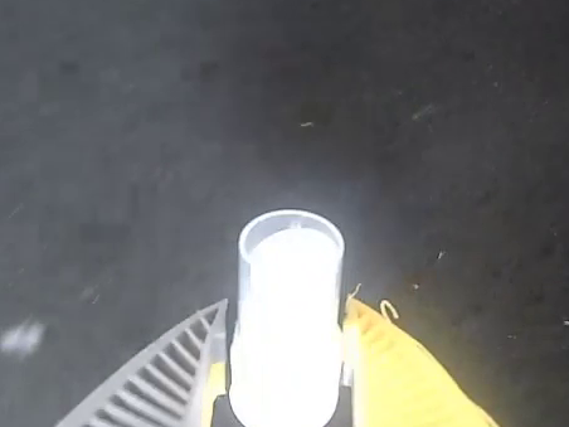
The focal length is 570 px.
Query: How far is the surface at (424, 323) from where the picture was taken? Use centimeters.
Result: 18.0 cm
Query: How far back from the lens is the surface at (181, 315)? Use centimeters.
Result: 17.6 cm
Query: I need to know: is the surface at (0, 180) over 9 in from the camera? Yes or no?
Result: No
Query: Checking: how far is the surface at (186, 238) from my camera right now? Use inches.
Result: 6.4 in
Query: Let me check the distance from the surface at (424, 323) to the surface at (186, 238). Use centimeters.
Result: 7.9 cm
